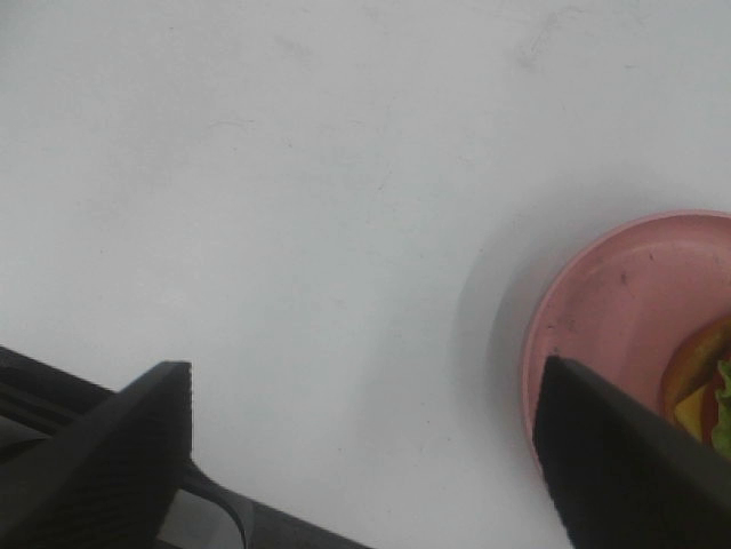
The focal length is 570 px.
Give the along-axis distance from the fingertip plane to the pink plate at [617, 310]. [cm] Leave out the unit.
19.5
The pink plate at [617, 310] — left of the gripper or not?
no
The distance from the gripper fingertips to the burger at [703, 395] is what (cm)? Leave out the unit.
23.8
